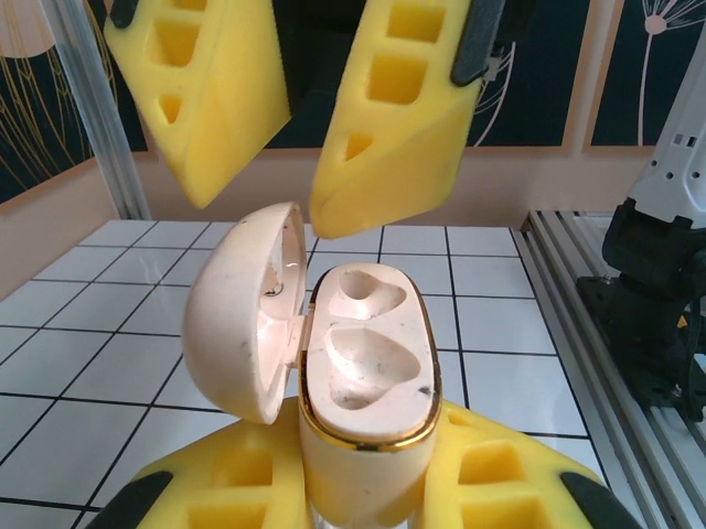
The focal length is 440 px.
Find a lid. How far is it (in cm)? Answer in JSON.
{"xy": [238, 319], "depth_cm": 6.0}
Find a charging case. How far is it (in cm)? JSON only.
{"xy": [370, 354], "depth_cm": 7.7}
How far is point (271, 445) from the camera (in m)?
0.07
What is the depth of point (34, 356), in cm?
48.6
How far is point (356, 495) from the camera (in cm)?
6.4
